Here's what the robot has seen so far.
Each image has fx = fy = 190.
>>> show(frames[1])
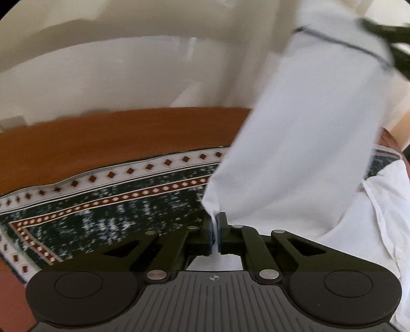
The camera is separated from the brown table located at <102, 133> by 20.8 cm.
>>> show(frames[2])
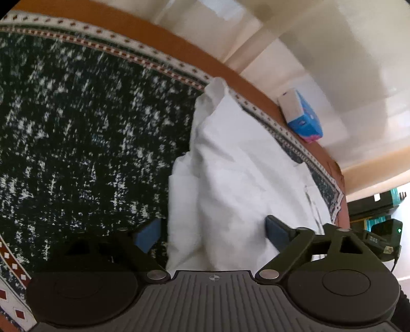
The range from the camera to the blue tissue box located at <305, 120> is 40.0 cm.
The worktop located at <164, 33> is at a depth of 25.5 cm.
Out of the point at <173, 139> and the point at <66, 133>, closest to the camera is the point at <66, 133>.
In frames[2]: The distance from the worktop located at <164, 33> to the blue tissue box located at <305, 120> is 35.3 cm.
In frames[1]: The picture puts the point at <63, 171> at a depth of 16.5 cm.
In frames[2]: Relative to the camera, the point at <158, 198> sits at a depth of 16.8 cm.
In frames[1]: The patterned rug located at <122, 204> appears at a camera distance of 16.6 cm.
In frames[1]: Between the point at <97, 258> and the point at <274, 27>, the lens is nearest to the point at <97, 258>.
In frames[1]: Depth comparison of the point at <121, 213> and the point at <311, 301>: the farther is the point at <121, 213>.
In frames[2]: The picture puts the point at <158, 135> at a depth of 18.8 cm.
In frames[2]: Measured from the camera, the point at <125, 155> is 15.7 cm away.
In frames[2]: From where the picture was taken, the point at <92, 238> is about 7.8 cm away.
